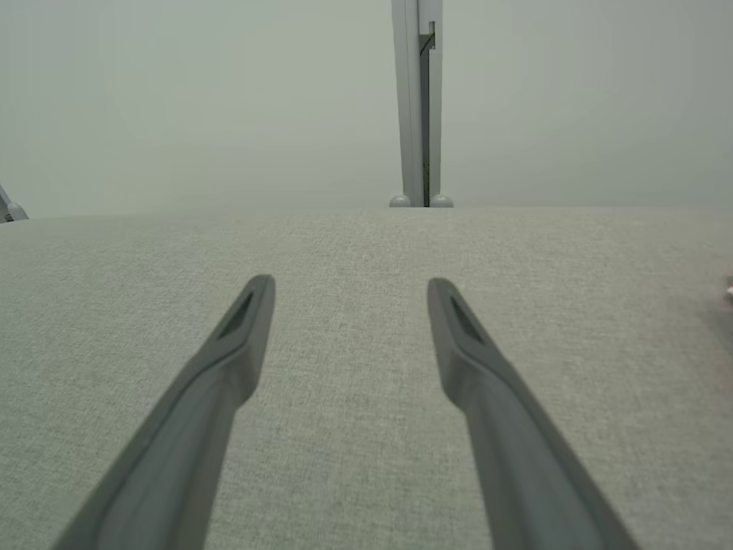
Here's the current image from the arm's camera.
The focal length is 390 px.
Say which is more distant from the camera: the surface at column 486, row 118 or the surface at column 364, row 301. -> surface at column 486, row 118
Depth estimate for the surface at column 521, row 235, please. (Unit: cm) Just the number. -> 32.2
For this image, is the surface at column 399, row 177 less than 40 cm away from the camera? True or false? -> false
Roughly how far is the surface at column 399, row 177 from the surface at column 486, row 118 in the actual scene in cm? Just the number. -> 16.5
How far is the surface at column 364, row 301 to the surface at column 323, row 150 in cm? Just the number. -> 47.2
Distance of the surface at column 243, row 195 from camera < 200 cm? True or false? -> true
